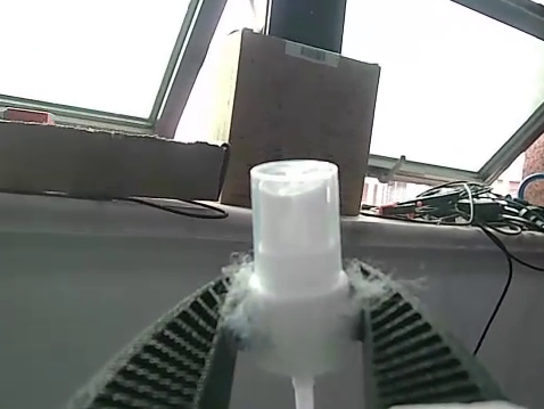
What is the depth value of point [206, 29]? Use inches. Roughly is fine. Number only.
34
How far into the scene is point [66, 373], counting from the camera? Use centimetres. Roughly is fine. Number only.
45
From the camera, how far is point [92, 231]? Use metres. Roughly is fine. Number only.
0.45
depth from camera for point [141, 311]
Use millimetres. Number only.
472
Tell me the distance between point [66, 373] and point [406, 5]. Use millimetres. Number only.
914
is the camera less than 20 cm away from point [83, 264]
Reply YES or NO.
NO.
